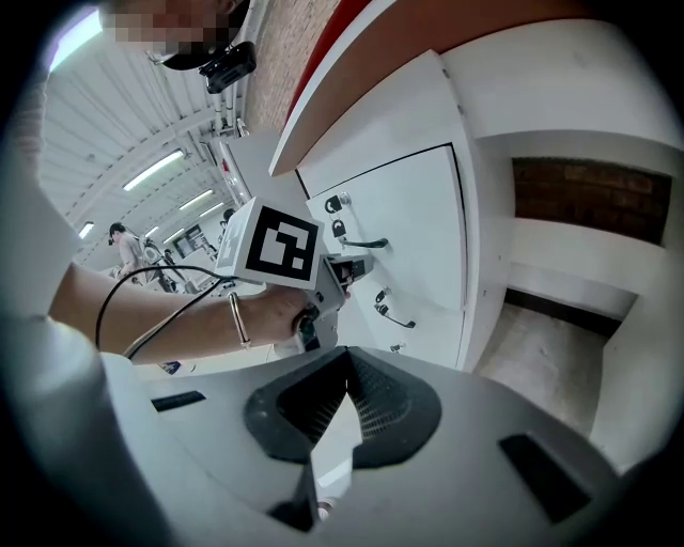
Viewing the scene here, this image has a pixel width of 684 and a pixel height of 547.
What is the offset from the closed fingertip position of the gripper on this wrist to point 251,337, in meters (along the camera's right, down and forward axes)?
(-0.088, 0.014, 0.036)

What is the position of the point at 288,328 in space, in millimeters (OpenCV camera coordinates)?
(-63, 63, 166)

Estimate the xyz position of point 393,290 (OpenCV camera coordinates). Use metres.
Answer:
(0.081, 0.033, 0.269)

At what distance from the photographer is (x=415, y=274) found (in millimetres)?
206

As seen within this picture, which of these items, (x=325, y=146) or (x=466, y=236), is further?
(x=325, y=146)

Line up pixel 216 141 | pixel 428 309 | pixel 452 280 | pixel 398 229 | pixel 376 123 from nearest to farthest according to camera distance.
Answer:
pixel 376 123
pixel 452 280
pixel 398 229
pixel 428 309
pixel 216 141

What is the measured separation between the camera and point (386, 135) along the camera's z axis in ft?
0.413

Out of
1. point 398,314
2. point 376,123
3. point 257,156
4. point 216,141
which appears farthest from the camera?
point 216,141

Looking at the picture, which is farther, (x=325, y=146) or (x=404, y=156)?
(x=325, y=146)

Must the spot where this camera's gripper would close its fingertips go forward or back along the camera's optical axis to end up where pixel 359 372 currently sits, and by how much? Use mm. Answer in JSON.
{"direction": "back", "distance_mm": 20}

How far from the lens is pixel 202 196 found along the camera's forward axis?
3.900m

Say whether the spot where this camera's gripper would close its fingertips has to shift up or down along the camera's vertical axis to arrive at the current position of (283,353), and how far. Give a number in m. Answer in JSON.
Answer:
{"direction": "down", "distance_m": 0.055}

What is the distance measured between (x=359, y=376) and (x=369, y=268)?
0.182 metres

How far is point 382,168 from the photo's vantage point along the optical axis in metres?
0.154

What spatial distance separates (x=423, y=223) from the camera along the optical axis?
15.5 cm

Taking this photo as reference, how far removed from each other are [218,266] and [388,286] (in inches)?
9.73

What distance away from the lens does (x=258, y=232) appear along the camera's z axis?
12.2 centimetres

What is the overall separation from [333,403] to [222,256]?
0.518 ft

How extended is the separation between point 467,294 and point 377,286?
0.172 metres

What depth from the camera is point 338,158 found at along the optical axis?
0.650 ft

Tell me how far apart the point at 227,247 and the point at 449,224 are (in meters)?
0.210

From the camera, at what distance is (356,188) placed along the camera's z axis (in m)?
0.206

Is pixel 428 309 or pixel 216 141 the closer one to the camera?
pixel 428 309

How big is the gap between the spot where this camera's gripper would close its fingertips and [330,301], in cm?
7.0

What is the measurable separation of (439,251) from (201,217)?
647.7cm

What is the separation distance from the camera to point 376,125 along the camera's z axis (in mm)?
126

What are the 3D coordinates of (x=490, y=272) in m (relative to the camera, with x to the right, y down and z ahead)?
(0.167, 0.003, 0.152)
